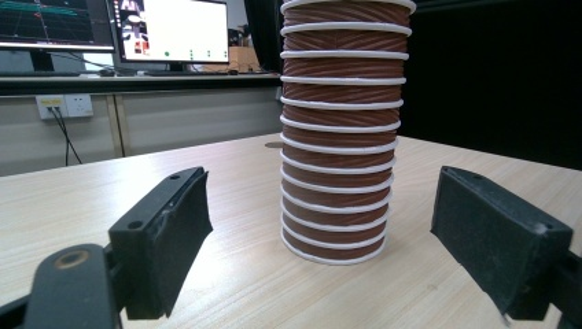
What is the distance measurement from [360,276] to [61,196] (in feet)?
1.087

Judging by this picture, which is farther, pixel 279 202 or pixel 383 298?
pixel 279 202

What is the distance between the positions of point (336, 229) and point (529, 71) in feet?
2.123

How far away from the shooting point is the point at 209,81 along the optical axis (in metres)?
1.426

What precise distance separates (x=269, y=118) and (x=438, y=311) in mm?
1671

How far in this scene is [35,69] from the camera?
1443mm

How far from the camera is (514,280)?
6.8 centimetres

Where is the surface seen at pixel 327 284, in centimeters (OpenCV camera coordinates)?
(2.5, 7.9, 19.4)

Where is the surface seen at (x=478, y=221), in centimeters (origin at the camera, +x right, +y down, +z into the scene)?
(5.1, 1.6, 8.0)

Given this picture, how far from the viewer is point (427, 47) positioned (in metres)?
0.729

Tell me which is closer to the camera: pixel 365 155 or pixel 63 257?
pixel 63 257

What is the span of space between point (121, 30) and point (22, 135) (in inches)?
27.61

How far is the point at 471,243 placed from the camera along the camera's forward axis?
83 millimetres

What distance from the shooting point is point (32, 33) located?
4.365 feet

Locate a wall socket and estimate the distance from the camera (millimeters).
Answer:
(65, 104), 1155 millimeters

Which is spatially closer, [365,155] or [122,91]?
[365,155]

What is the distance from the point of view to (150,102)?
4.502ft

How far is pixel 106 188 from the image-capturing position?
1.158 feet
